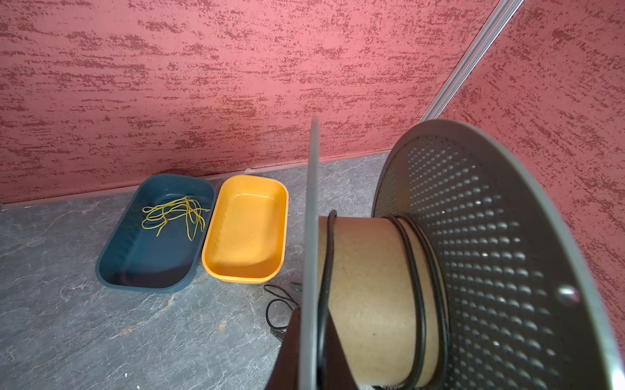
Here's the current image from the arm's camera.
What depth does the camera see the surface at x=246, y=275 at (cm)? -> Roughly 49.1 centimeters
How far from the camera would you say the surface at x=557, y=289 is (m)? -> Roughly 0.061 meters
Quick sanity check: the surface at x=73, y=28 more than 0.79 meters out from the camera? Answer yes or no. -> No
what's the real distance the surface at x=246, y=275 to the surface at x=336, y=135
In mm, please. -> Roughly 458 millimeters
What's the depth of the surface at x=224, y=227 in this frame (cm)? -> Roughly 53.9 centimeters
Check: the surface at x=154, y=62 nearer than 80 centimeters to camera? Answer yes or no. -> Yes
